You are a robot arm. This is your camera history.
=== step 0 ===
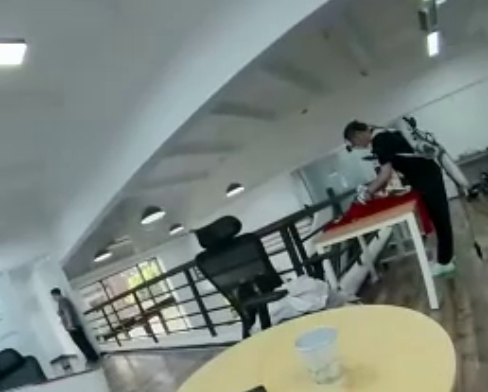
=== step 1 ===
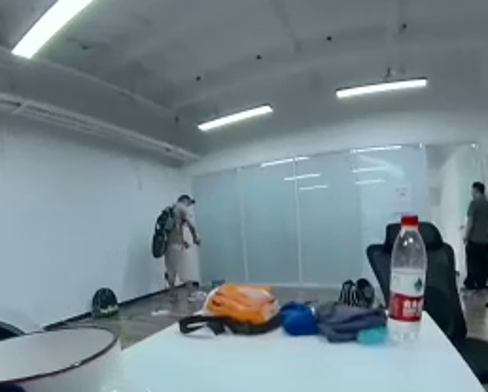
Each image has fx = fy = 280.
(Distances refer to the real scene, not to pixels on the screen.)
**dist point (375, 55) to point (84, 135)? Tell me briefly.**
About 463 cm.

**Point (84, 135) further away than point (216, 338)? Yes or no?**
yes

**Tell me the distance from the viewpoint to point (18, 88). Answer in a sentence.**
It's roughly 288 cm from the lens.

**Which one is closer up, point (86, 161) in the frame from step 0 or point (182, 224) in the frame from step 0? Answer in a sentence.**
I'd say point (86, 161) in the frame from step 0.

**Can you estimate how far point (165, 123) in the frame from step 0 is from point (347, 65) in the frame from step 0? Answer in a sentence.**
That's roughly 386 cm.

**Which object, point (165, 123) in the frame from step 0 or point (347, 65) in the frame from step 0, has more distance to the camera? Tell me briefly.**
Farther: point (347, 65) in the frame from step 0

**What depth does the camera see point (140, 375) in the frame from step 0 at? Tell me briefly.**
About 283 cm.

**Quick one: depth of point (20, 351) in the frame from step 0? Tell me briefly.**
Looks like 345 cm.

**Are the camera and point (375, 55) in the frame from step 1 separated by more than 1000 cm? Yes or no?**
no

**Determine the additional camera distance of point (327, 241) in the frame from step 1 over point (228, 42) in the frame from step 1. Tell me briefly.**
Looks like 73 cm.

